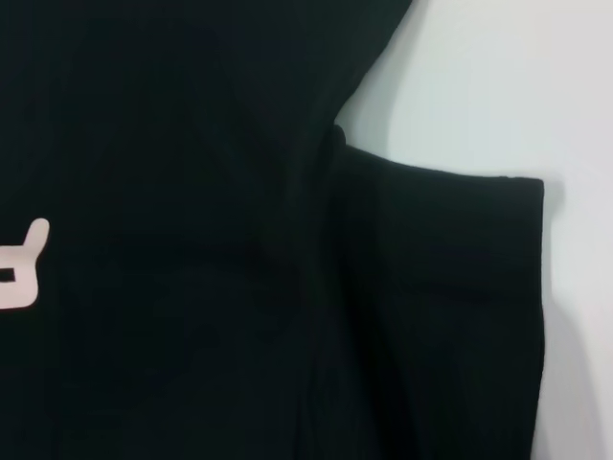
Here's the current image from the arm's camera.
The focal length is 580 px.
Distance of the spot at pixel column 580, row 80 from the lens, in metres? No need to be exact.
About 0.24 m
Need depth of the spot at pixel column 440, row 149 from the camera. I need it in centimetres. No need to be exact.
About 25 cm
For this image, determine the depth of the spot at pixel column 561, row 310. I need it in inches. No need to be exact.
About 9 in
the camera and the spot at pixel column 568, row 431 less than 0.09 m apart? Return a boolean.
False
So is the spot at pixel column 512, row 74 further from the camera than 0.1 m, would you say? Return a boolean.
True
